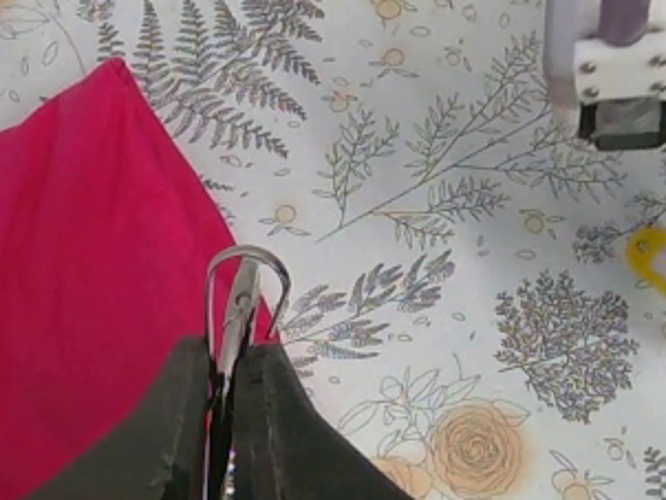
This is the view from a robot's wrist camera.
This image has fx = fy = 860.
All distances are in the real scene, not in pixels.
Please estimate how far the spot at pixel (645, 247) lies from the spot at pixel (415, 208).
The direct distance between the spot at pixel (645, 247) and the spot at pixel (415, 208) works out to 99 mm.
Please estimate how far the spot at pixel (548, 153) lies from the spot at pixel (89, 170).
The direct distance between the spot at pixel (548, 153) and the spot at pixel (89, 170) works out to 198 mm.
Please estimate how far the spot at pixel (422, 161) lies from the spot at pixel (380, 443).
The direct distance between the spot at pixel (422, 161) and the spot at pixel (380, 443) works out to 123 mm.
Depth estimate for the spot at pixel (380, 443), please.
The camera is separated from the spot at pixel (380, 443) by 355 mm.
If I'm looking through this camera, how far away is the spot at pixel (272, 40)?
The spot at pixel (272, 40) sits 390 mm from the camera.
